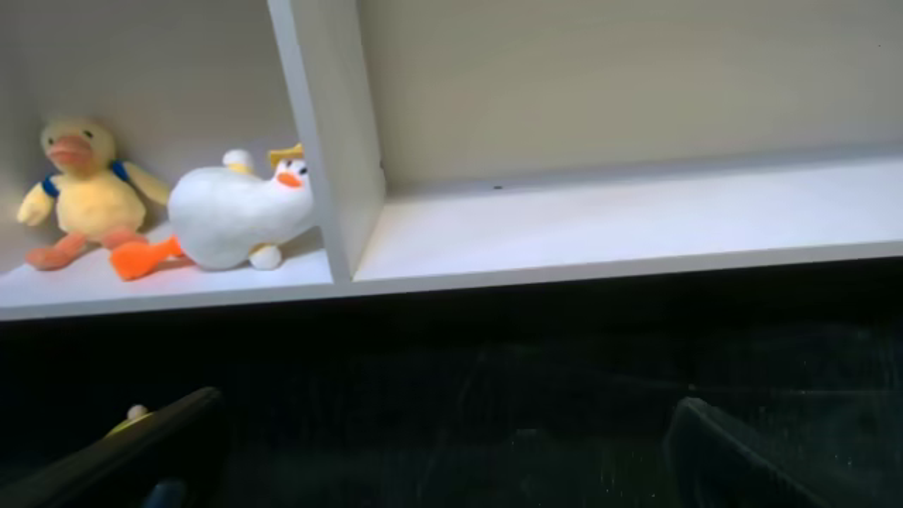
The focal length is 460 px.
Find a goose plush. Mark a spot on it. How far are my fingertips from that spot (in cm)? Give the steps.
Where the fingertips would meet: at (450, 400), depth ≈ 9.9 cm
Goose plush: at (233, 216), depth ≈ 32.9 cm
Forward = object depth - fingertip depth = 32.9 - 9.9 = 23.0 cm
Right of the fingertips ≈ -15.4 cm
Down from the fingertips ≈ -6.0 cm
Straight-line distance = sqrt(forward^2 + right^2 + down^2) = sqrt(23.0^2 + (-15.4)^2 + (-6.0)^2) = 28.3 cm
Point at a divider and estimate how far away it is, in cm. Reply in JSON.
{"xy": [332, 134], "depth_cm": 30.7}
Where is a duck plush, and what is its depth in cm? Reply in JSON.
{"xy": [78, 175], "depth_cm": 39.7}
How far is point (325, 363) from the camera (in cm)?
37.4
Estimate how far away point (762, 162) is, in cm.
44.3
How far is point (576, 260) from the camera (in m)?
0.31
